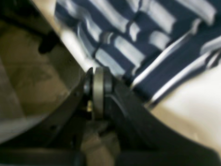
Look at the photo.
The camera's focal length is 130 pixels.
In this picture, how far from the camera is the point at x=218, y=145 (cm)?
13.8
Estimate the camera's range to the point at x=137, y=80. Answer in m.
0.158
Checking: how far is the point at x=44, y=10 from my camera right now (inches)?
10.0
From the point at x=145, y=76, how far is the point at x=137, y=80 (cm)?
1.1
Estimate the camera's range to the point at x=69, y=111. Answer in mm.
67
